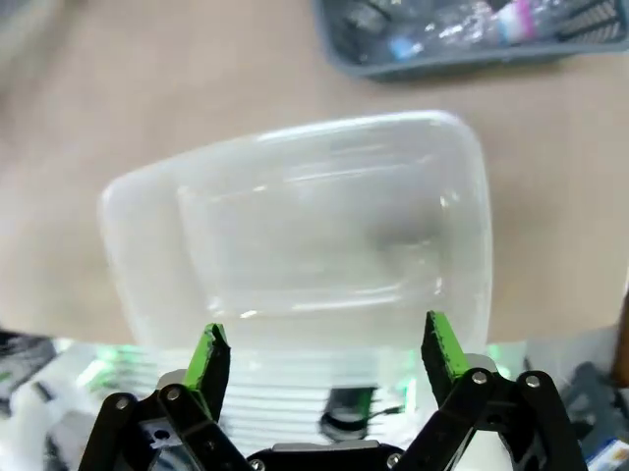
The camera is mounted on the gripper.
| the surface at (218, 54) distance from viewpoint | 319 mm |
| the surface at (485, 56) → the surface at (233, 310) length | 364 mm |
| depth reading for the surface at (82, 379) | 630 mm |
